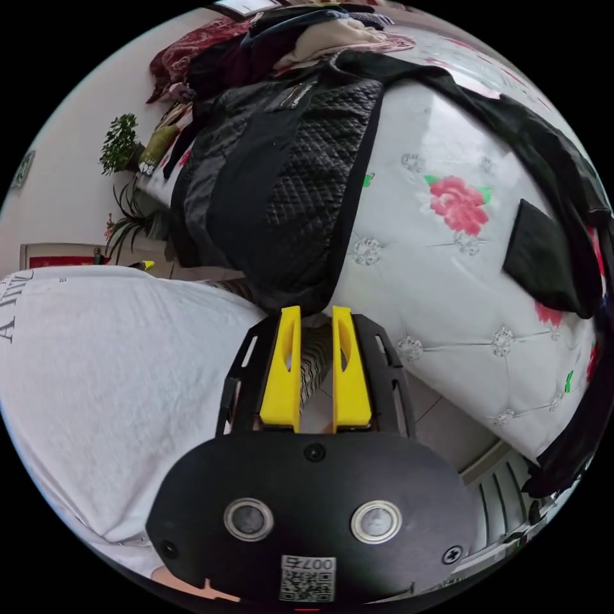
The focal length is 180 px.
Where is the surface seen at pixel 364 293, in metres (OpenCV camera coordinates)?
(0.073, -0.028, 0.235)

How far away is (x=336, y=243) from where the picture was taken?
0.240 meters

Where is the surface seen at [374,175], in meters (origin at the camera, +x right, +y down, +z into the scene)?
(0.098, -0.209, 0.215)

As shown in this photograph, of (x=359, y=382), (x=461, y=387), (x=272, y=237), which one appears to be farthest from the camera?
(x=272, y=237)

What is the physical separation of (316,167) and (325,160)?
1.9cm

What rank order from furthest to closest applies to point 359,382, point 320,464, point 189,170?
point 189,170 → point 359,382 → point 320,464

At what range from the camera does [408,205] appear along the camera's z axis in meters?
0.201

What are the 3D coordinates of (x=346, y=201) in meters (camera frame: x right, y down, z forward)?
(0.052, -0.163, 0.228)

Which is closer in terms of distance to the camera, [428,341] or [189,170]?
[428,341]

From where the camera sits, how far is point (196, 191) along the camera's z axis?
0.360 m

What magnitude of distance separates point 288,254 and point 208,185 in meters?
0.323

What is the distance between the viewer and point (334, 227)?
0.237 m

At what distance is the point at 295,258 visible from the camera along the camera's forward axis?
26.3cm

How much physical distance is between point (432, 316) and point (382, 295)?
7.2cm

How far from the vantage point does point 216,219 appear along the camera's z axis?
33.0cm

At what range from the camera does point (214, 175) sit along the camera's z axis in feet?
1.072

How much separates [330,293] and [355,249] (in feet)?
0.232

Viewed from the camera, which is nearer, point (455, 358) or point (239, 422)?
point (239, 422)

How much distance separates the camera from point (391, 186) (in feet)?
0.681

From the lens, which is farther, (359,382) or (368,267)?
(368,267)

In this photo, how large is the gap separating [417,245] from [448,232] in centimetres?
5.2

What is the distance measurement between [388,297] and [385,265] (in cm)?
4.3

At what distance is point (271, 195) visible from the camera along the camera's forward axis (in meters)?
0.264
